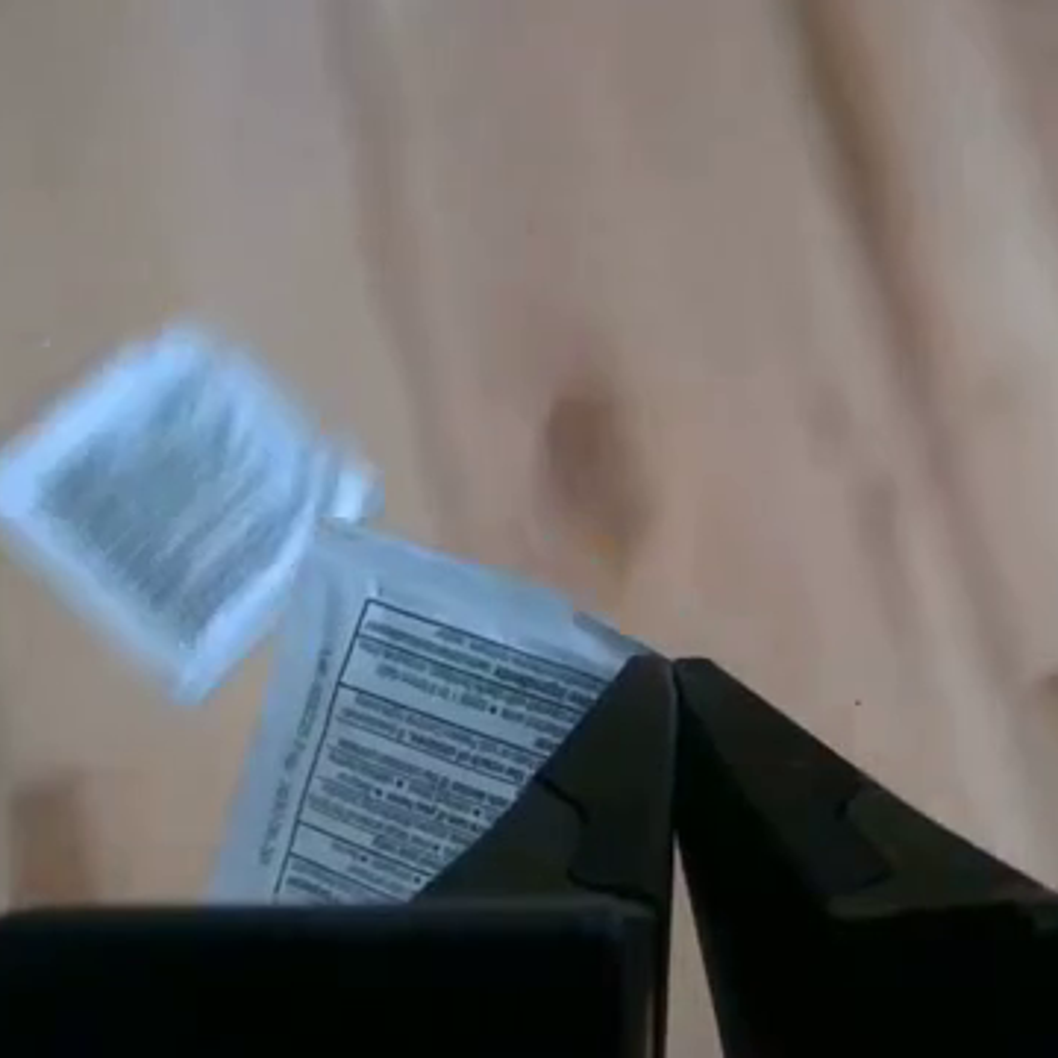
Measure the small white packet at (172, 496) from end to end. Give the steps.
True size ≈ 5.3 cm
Opposite edges: (73, 604), (275, 386)
Size in the image = √((275 - 73)² + (604 - 386)²) = 297 px
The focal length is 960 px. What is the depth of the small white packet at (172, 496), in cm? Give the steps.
Distance from the camera = focal length · true size / size in the image = 960 · 5.3 / 297 = 17.1 cm
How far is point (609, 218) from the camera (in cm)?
19.4
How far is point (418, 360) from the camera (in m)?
0.18
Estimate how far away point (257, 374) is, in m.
0.18
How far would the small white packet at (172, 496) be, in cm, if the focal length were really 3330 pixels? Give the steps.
Distance from the camera = focal length · true size / size in the image = 3330 · 5.3 / 297 = 59.4 cm
